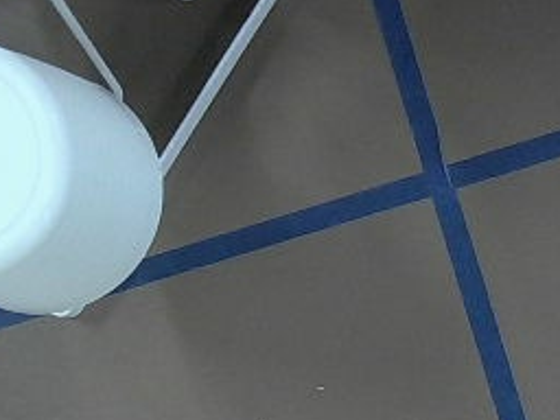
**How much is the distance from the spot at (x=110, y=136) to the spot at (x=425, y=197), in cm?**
16.0

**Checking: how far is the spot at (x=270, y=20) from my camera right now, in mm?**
408

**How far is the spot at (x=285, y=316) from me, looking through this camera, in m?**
0.393

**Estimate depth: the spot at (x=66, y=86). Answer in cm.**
26.4

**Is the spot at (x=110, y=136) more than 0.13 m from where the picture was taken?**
yes

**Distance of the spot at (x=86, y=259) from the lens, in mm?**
271

